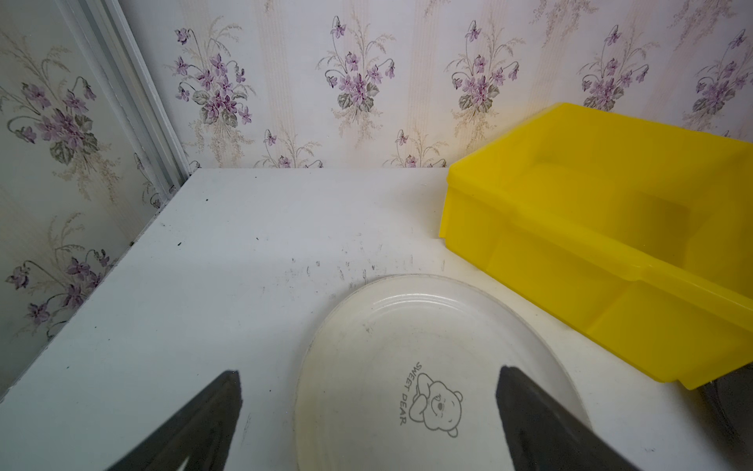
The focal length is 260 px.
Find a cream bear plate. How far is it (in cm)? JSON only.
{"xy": [411, 347], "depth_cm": 23.4}
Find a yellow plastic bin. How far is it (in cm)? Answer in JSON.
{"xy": [600, 208], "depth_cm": 39.2}
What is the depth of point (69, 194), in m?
0.310
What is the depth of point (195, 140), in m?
0.461
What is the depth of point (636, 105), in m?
0.489
